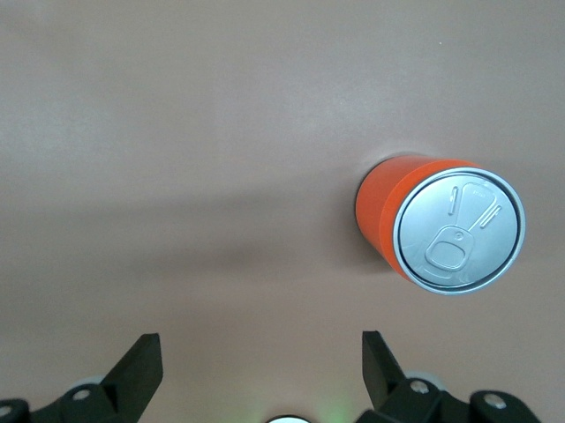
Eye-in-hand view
Query: How far to the side of the end effector does the can lie, in inches?
Result: Right by 8.3 in.
Query: In the wrist camera, up or down from the end effector centerline, how far is the can, in inches?
Result: Up by 0.8 in.
Query: How far must the end effector move forward until its tips are level with the can, in inches?
Result: 10.3 in.
